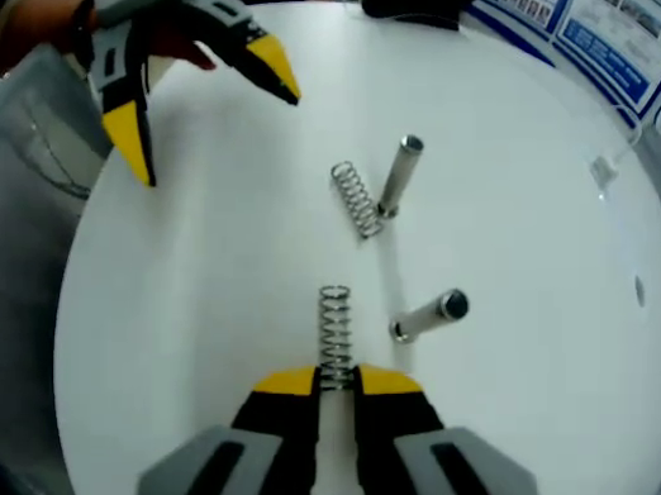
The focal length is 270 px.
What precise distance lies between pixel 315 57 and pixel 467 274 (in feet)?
0.941

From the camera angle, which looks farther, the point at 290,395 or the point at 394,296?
the point at 394,296

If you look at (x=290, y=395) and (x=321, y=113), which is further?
(x=321, y=113)

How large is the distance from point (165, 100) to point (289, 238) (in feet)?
0.748

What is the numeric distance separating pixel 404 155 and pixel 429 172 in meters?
0.079

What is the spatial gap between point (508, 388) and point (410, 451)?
12.1cm

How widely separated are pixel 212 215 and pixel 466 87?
12.69 inches

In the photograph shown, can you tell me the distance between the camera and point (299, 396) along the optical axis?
0.251 ft

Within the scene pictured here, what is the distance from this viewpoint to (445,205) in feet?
0.565

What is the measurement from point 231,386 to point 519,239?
0.214 meters

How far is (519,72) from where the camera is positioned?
13.47 inches

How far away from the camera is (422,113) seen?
8.62 inches

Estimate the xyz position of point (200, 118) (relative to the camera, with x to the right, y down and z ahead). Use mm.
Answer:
(-119, -116, 200)

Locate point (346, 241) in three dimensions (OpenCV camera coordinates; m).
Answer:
(0.009, -0.004, 0.156)

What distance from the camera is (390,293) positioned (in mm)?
144

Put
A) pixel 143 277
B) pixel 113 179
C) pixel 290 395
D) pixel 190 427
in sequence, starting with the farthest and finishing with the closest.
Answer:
pixel 113 179 > pixel 143 277 > pixel 190 427 > pixel 290 395

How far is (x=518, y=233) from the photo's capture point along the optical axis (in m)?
0.167

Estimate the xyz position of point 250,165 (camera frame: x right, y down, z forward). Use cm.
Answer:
(-5.7, -5.8, 17.7)

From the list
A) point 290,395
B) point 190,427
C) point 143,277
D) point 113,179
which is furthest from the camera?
point 113,179

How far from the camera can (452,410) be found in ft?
0.377

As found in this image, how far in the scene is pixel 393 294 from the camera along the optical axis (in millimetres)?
143

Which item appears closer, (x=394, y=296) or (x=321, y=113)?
(x=394, y=296)

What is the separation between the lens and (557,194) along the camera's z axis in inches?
7.61
